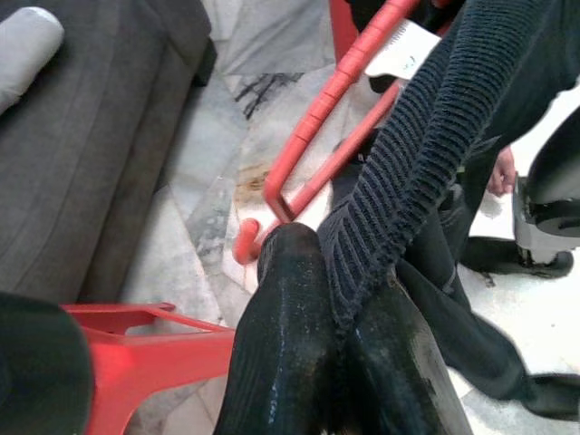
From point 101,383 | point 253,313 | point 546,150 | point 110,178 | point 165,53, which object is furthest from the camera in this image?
point 165,53

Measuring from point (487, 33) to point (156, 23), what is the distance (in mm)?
918

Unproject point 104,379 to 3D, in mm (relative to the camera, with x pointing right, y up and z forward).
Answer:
(-219, -188, 425)

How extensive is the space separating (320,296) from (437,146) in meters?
0.032

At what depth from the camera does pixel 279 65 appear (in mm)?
1009

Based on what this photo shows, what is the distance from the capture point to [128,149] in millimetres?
781

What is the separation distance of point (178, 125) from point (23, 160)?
1.553 ft

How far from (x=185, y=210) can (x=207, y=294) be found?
0.762 feet

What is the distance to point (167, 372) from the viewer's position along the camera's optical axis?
51.9 cm

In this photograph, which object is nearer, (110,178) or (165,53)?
(110,178)

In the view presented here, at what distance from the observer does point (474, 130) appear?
0.063 metres

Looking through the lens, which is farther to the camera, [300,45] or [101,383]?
[300,45]

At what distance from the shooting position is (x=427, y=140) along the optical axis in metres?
0.063

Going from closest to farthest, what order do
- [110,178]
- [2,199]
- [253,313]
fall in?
[253,313]
[2,199]
[110,178]

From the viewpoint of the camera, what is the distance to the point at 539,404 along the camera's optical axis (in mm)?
574

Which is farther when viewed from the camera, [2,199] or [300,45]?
[300,45]

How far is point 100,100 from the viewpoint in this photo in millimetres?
695

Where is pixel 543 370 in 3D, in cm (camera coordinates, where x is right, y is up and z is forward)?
(41.5, -25.1, 60.0)

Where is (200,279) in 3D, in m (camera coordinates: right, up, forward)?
(-0.217, -0.146, 0.870)

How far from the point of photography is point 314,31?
1.010m

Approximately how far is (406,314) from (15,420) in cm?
38.1

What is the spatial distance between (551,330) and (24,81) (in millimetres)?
982

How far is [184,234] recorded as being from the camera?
922 mm
